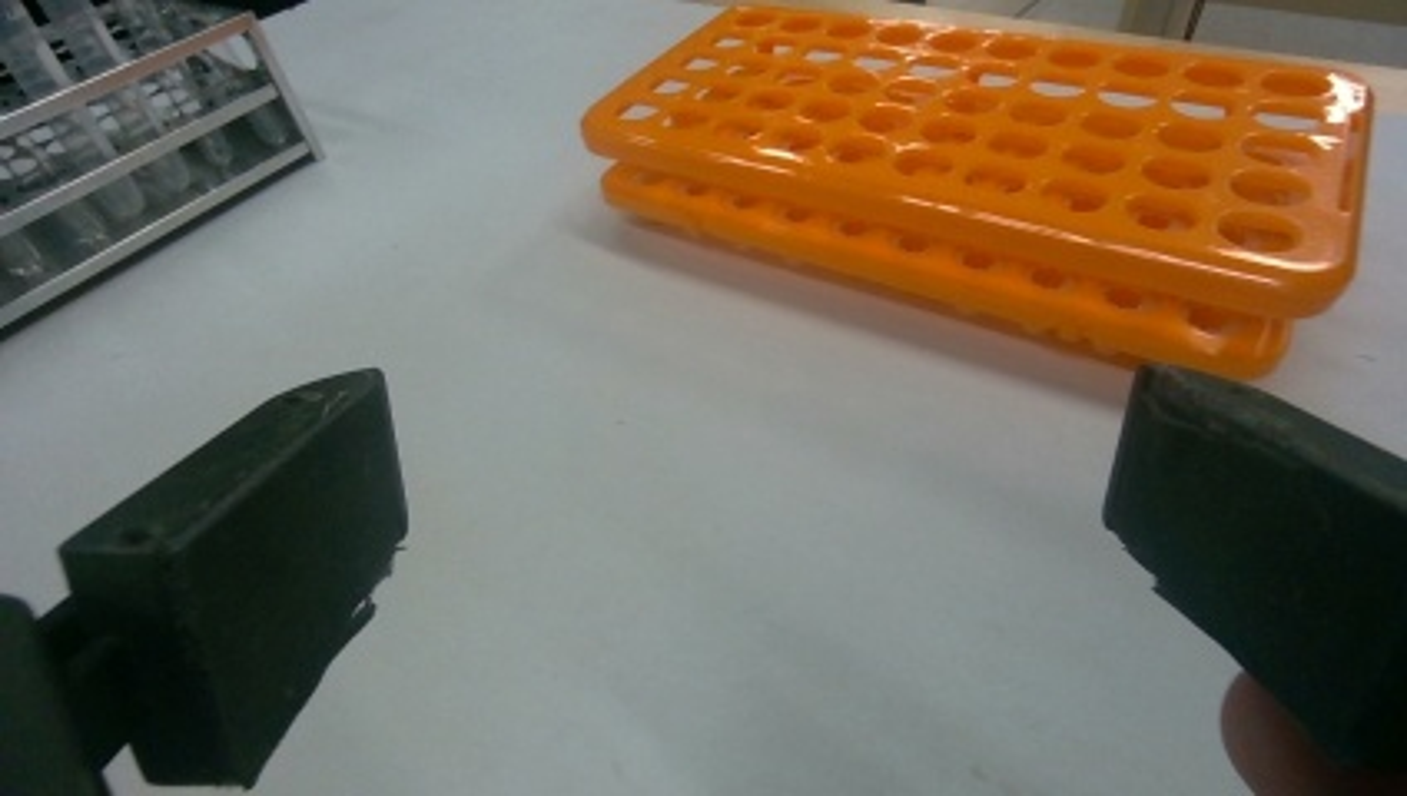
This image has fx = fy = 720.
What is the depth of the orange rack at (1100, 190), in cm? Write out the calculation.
True span ≈ 23.4 cm
Edges: (587, 132), (1353, 231)
Apparent span = √((1353 - 587)² + (231 - 132)²) = 772 px
Depth = focal length × true span / apparent span = 720 × 23.4 / 772 = 21.8 cm
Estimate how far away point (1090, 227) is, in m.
0.20
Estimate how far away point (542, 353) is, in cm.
25.7
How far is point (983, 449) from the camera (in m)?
0.21
